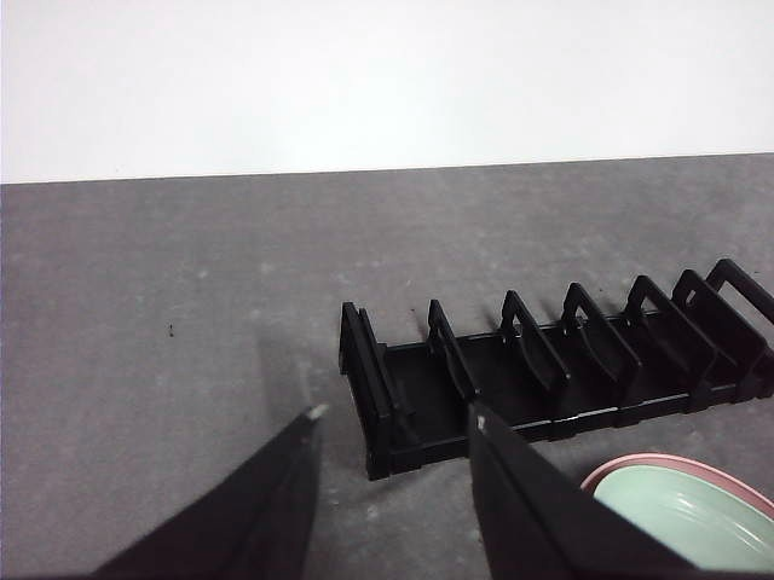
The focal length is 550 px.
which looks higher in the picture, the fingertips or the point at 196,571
the fingertips

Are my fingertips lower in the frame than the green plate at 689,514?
no

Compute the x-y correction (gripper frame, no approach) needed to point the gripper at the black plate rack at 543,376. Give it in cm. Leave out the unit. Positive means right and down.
12.5, 16.3

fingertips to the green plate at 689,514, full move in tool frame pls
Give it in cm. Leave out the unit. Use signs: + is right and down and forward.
22.6, 24.0, 23.4

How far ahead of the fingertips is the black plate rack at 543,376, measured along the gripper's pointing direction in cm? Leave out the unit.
31.1

